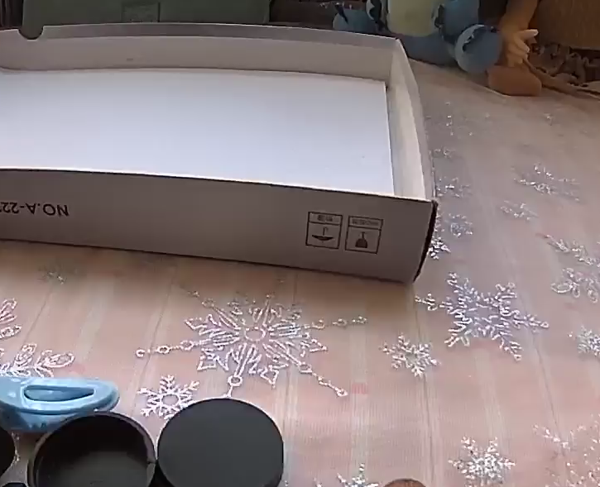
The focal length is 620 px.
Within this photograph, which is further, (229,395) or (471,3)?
(471,3)

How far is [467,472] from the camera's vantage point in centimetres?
16.3

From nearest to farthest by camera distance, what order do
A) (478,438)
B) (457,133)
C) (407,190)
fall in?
(478,438) < (407,190) < (457,133)

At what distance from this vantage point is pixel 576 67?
1.562ft

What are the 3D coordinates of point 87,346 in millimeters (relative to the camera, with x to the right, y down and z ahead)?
(-70, 33, 192)

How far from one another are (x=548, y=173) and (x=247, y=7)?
0.978 feet

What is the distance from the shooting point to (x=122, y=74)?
40.9 cm

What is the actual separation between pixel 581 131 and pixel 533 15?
5.36 inches

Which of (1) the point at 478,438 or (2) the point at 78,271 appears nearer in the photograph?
(1) the point at 478,438

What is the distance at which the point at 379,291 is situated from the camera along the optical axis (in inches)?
8.99

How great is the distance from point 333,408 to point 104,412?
0.221ft

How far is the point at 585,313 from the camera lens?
229 millimetres

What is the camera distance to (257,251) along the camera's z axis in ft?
0.752

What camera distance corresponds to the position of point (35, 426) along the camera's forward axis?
0.500 ft

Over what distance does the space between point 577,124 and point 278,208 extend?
294 mm

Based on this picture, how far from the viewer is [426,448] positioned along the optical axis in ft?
0.557

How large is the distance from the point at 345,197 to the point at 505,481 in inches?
4.22

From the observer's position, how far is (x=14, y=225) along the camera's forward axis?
23.2 cm

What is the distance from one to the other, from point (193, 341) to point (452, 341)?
0.089 m

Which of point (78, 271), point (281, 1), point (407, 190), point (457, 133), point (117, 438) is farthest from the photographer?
point (281, 1)

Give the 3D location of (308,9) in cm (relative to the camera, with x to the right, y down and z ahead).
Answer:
(1.1, -22.2, 55.6)

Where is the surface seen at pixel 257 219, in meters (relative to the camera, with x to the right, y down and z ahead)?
(-0.015, -0.009, 0.222)

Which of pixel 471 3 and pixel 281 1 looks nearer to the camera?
pixel 471 3
